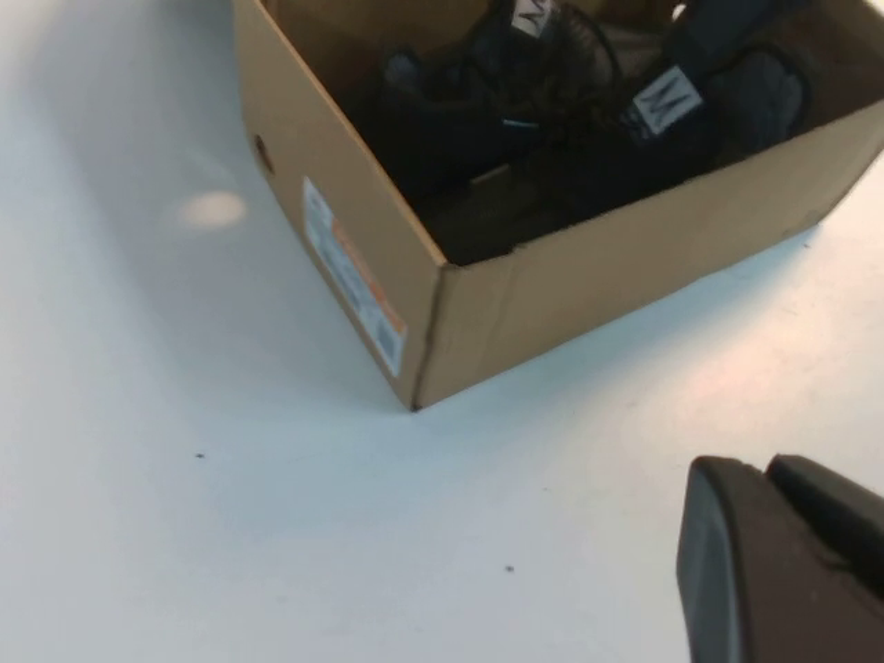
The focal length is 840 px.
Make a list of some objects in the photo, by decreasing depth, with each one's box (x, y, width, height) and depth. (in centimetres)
black shoe: [343, 0, 277, 202], 46.0 cm
brown cardboard box: [235, 0, 649, 409], 36.8 cm

